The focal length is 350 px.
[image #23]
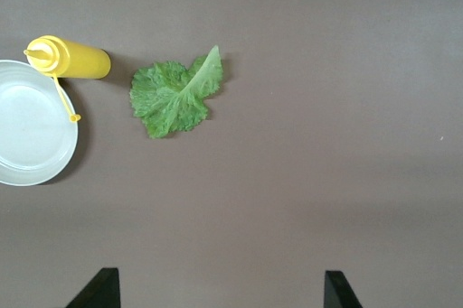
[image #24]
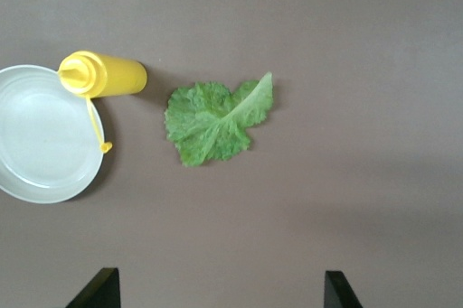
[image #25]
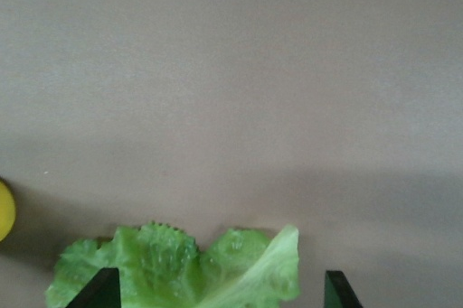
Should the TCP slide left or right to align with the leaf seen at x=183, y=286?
left
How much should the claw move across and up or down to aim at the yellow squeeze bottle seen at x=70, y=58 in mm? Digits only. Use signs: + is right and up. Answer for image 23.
-200, 142
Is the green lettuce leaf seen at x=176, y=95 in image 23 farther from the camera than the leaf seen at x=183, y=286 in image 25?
yes
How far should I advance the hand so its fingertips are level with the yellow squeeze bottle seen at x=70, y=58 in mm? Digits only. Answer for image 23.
274
